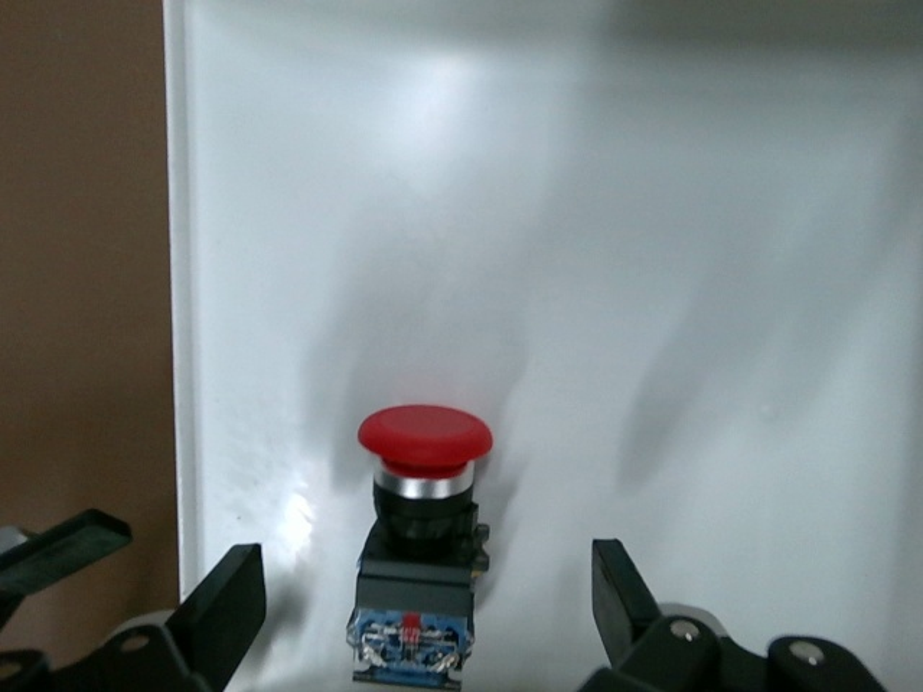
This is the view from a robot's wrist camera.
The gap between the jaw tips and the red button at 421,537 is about 15mm.
